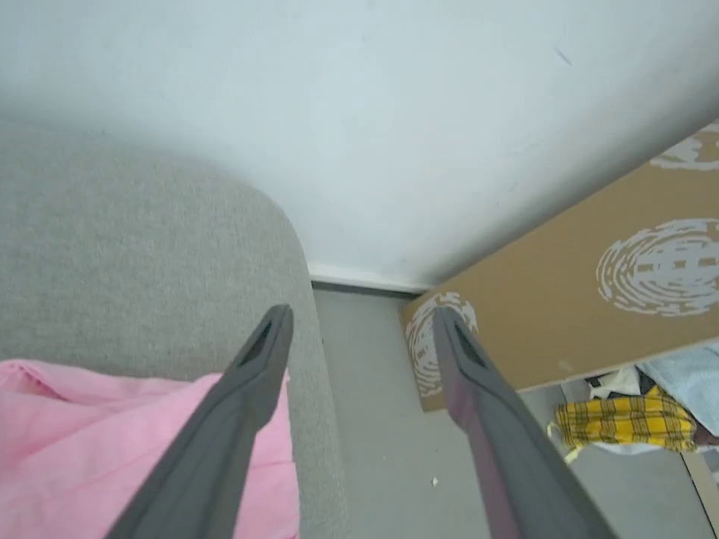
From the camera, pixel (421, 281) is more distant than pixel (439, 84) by 47.2 cm.
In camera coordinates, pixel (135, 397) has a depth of 19.6 cm.
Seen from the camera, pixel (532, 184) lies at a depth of 62.6 cm.
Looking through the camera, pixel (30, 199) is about 25.2 cm away.
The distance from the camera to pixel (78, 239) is 25.9 cm.
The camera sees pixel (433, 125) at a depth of 46.8 cm.
